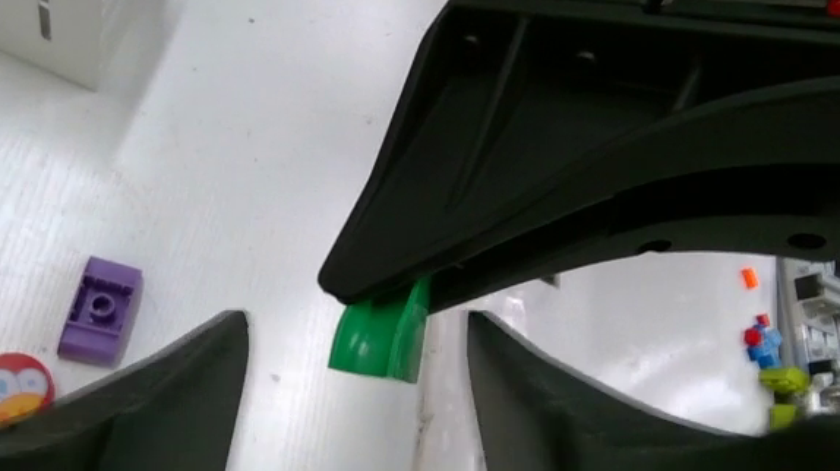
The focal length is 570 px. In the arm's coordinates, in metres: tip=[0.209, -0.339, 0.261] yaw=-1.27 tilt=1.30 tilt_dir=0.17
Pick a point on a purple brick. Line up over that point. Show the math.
Purple brick: pixel (103, 310)
Where the gripper would land: (353, 322)
Error right in the image ≈ -0.067 m
Error up in the image ≈ 0.058 m
Image right, in the arm's axes = (cos(yaw), sin(yaw)) = (cos(-1.27), sin(-1.27)) = (0.296, -0.955)
Image up, in the arm's axes = (-sin(yaw), cos(yaw)) = (0.955, 0.296)
Move = error right × image right + error up × image up = -0.067 × (0.296, -0.955) + 0.058 × (0.955, 0.296) = (0.036, 0.081) m
Goal = tip + move = (0.209, -0.339) + (0.036, 0.081) = (0.245, -0.258) m
Distance to move = √(0.036² + 0.081²) = 0.089 m
Lined up before moving (within 0.02 m)? 0.089 ≥ 0.02, so no
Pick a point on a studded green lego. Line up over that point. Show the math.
Studded green lego: pixel (379, 332)
Where the gripper would land: (353, 322)
Error right in the image ≈ -0.001 m
Error up in the image ≈ -0.008 m
Image right, in the arm's axes = (cos(yaw), sin(yaw)) = (cos(-1.27), sin(-1.27)) = (0.296, -0.955)
Image up, in the arm's axes = (-sin(yaw), cos(yaw)) = (0.955, 0.296)
Move = error right × image right + error up × image up = -0.001 × (0.296, -0.955) + (-0.008) × (0.955, 0.296) = (-0.008, -0.001) m
Goal = tip + move = (0.209, -0.339) + (-0.008, -0.001) = (0.201, -0.340) m
Distance to move = √((-0.008)² + (-0.001)²) = 0.008 m
Lined up before moving (within 0.02 m)? 0.008 < 0.02, so yes
